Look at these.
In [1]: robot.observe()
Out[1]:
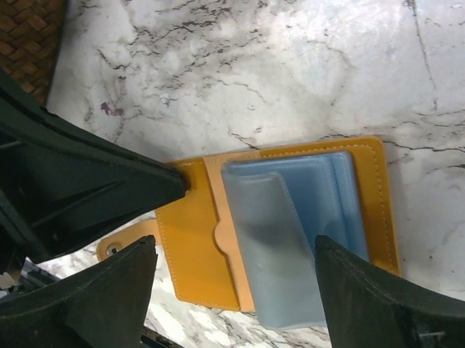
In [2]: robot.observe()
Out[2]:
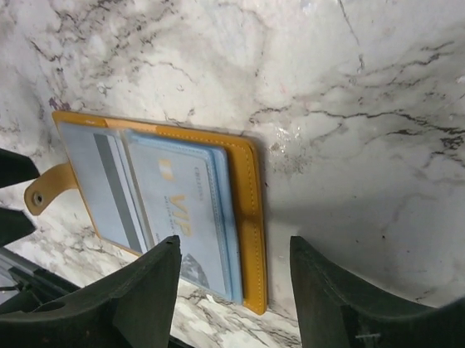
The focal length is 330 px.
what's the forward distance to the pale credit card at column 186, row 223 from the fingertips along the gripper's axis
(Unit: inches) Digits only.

0.9

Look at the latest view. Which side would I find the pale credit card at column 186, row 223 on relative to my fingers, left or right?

left

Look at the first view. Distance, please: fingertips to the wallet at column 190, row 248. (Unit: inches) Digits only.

3.1

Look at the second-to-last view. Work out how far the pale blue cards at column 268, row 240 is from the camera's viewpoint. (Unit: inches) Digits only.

6.3

